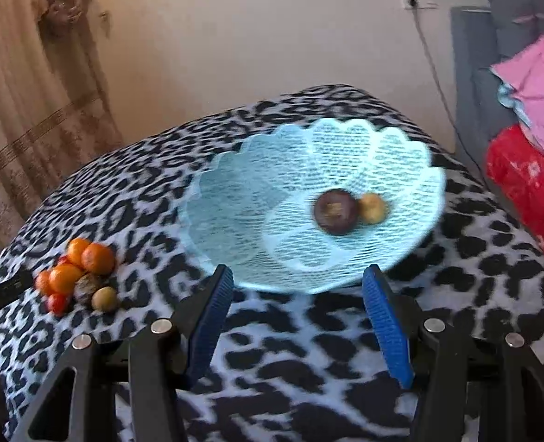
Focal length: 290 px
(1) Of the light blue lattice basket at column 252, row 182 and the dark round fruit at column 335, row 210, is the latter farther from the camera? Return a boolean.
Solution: False
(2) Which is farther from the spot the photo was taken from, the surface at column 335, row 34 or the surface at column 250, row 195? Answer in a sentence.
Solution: It's the surface at column 335, row 34.
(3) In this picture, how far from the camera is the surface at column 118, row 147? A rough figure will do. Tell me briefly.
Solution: Maybe 1.27 m.
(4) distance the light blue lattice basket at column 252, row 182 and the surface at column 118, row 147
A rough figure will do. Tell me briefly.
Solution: Around 1.28 m, point to point.
